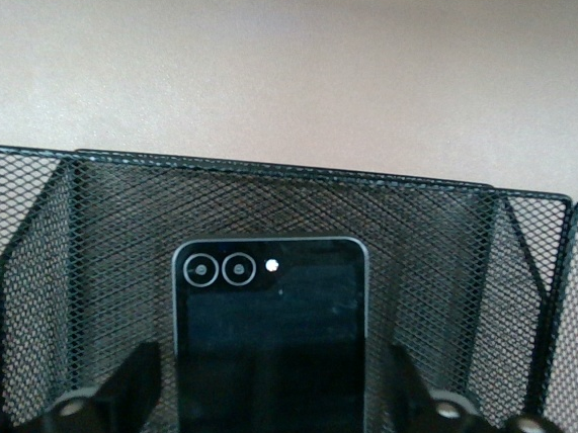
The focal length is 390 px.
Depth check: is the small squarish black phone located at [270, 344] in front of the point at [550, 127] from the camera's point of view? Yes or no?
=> yes
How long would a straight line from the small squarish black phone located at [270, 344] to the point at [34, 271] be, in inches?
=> 4.9 in
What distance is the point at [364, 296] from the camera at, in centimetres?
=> 15.4 cm
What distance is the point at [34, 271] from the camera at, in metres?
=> 0.192 m
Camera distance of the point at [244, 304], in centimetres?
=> 14.6 cm
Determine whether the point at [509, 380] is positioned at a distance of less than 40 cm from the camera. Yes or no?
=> yes
